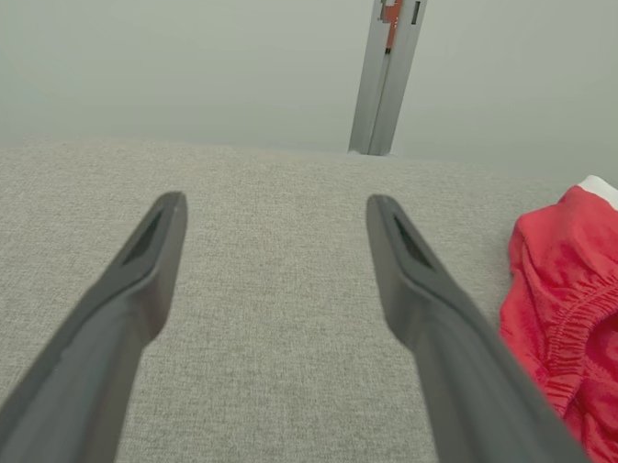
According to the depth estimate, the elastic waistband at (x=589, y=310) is twenty-five centimetres from the camera.
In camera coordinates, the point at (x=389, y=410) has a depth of twenty-four centimetres.
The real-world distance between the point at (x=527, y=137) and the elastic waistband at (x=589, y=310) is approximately sixty-six centimetres.
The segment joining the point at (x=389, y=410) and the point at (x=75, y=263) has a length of twenty-one centimetres.
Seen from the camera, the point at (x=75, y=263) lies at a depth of twenty-nine centimetres.
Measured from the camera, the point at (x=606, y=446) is twenty-three centimetres away.
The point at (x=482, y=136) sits eighty-two centimetres from the camera.
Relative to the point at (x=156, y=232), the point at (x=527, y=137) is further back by seventy-four centimetres.
